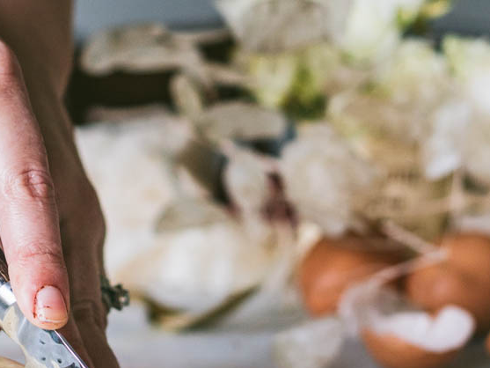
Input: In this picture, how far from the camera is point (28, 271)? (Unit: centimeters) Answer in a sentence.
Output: Its depth is about 71.4 cm.
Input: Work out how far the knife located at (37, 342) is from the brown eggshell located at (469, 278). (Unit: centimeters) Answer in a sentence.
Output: I'd say 30.9 cm.
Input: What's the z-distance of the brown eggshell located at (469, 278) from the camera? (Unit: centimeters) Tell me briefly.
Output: Around 96.7 cm.
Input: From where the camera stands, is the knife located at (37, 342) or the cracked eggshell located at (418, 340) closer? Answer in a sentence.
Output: The knife is closer.
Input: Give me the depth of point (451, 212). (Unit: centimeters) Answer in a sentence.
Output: That's 99.7 cm.
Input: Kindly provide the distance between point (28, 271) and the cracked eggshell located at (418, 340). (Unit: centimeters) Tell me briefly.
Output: About 27.0 cm.
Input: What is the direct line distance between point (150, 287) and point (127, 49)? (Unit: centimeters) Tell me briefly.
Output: roughly 13.3 cm
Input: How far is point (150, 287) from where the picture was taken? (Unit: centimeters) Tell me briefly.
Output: Around 103.7 cm.
